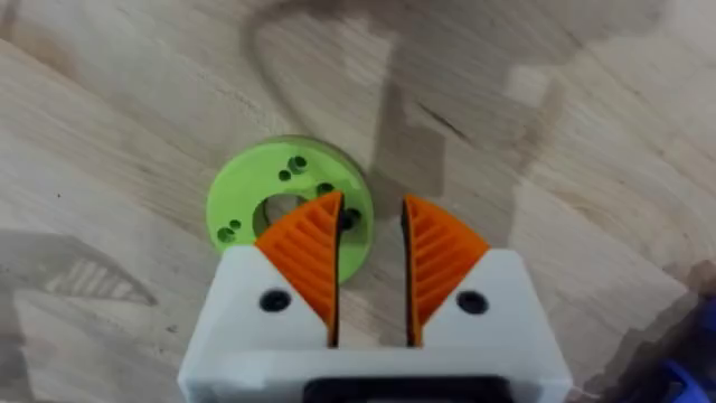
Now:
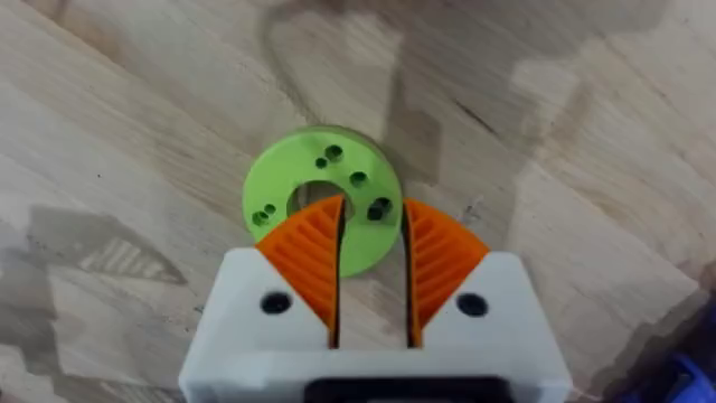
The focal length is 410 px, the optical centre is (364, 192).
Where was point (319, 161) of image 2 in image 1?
[282, 174]
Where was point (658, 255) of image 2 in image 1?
[642, 259]
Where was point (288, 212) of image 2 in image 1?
[254, 227]
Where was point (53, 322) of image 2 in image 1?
[22, 348]
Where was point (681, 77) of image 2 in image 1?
[656, 73]
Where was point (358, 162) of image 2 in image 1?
[324, 173]
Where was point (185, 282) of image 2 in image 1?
[155, 302]
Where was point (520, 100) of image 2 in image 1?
[490, 102]
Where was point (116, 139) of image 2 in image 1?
[75, 157]
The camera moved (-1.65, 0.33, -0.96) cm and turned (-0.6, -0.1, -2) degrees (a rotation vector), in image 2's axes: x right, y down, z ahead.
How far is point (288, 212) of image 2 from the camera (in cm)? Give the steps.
In image 1: (254, 227)
Lens distortion: small
With the camera's turn undone = (254, 227) rotated by (0.6, 0.1, 2) degrees = (254, 219)
Shift in x = 254 - 288 = -34 px
Pixels from centre = 254 - 364 = -110 px
Depth = (focal length · move right - pixels from centre · move ahead) / shift = (410 · (-1.65) - (-110) · (-0.96)) / (-34) = (-676.5 - 105.6) / (-34) = -782.1 / (-34) = 23.0 cm
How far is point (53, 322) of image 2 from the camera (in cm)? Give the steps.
In image 1: (22, 348)
Lens distortion: small
With the camera's turn undone = (22, 348) rotated by (0.6, 0.1, 2) degrees = (19, 331)
Shift in x = 19 - 53 = -34 px
Pixels from centre = 19 - 364 = -345 px
Depth = (focal length · move right - pixels from centre · move ahead) / shift = (410 · (-1.65) - (-345) · (-0.96)) / (-34) = (-676.5 - 331.2) / (-34) = -1007.7 / (-34) = 29.6 cm
